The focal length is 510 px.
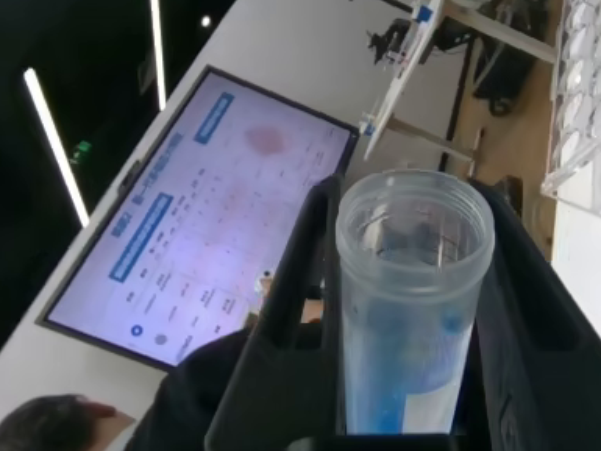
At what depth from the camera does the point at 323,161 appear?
338.3 centimetres

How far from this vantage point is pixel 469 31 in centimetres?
302.9

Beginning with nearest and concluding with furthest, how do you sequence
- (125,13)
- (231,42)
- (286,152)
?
(286,152), (231,42), (125,13)

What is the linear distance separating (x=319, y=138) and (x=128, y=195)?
49.60 inches

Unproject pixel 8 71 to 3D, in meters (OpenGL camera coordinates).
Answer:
(-2.315, 1.241, -4.299)

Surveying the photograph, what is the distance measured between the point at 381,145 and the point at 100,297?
7.460ft

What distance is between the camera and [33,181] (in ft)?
15.88

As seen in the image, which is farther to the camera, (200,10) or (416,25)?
(200,10)

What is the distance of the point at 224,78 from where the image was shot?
3.52m

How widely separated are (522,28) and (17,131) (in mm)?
4081

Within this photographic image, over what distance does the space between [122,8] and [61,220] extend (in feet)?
6.96

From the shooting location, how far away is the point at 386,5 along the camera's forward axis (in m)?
4.27

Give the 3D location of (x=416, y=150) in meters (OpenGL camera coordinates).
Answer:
(0.936, 0.603, -3.977)

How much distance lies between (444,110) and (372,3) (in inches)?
43.33

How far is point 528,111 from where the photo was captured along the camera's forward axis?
2602mm

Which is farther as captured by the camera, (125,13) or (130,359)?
(125,13)

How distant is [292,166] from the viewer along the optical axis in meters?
3.32

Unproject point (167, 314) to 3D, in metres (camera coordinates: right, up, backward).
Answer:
(-0.696, -0.475, -2.811)

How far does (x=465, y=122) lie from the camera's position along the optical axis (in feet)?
12.68

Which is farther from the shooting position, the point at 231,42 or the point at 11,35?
the point at 11,35

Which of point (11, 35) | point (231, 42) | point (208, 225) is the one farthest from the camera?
point (11, 35)

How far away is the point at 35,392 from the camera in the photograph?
2.73m

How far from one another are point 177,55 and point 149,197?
3.13 meters
